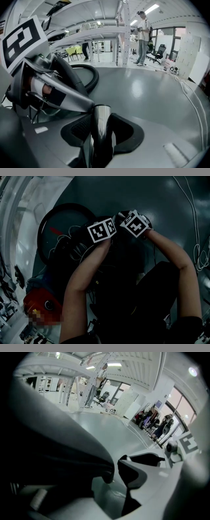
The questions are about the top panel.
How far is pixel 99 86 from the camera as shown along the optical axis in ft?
1.026

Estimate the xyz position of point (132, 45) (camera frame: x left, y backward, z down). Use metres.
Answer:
(-1.246, -2.017, -1.735)

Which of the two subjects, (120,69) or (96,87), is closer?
(96,87)

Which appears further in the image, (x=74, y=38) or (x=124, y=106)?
(x=74, y=38)

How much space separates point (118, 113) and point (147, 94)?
0.621 ft

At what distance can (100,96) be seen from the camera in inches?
9.99

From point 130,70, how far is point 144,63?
90.99 inches

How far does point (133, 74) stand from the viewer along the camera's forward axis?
41.6 centimetres

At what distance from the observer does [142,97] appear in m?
0.237

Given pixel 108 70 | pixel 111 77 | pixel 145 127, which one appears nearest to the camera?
pixel 145 127

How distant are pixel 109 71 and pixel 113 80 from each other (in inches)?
5.17

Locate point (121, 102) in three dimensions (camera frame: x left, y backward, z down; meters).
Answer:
(-0.074, -0.226, 0.079)

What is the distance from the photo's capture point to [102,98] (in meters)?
0.242

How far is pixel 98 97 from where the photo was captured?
251mm

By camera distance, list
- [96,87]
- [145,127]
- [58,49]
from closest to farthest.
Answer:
[145,127]
[96,87]
[58,49]

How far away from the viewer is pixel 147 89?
10.84 inches

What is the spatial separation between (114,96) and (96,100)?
0.088 meters

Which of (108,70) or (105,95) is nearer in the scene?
(105,95)

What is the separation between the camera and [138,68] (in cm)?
142.7

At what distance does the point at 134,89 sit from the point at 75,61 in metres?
2.778

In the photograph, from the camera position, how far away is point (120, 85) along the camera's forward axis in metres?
0.313

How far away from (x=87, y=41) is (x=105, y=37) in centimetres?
35.2

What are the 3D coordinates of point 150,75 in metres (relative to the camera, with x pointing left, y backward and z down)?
(-0.423, -0.412, -0.086)
